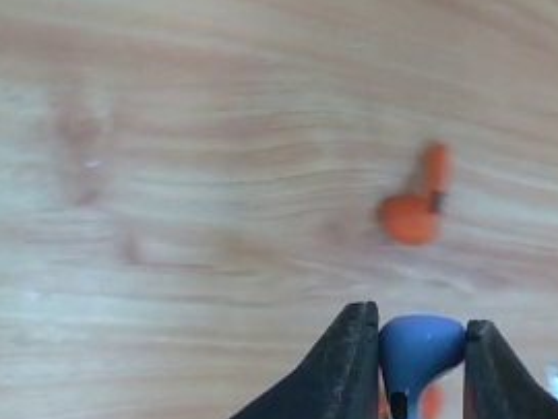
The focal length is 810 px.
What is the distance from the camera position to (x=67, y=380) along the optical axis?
0.242 meters

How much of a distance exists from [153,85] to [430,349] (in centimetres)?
13.6

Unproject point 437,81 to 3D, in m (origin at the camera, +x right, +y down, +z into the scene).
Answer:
(0.049, -0.040, 0.249)

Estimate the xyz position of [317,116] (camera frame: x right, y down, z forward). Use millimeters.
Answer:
(12, -28, 246)

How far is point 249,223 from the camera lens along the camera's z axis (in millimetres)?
246

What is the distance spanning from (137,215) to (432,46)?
0.336 feet

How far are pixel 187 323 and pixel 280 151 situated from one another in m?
0.058

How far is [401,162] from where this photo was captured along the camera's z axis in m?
0.249

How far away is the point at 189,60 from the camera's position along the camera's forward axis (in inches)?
9.53

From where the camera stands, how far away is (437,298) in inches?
9.93

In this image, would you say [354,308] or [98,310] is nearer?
[354,308]

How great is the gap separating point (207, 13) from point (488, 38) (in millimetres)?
86

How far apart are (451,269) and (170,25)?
112 millimetres

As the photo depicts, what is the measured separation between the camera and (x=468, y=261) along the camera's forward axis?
9.94 inches

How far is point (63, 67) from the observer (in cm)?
23.9

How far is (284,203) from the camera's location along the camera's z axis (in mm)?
246

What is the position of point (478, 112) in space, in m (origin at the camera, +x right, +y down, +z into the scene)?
(0.063, -0.031, 0.251)

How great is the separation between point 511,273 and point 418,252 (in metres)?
0.032

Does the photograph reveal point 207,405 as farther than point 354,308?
Yes

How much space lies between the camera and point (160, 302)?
0.801 ft
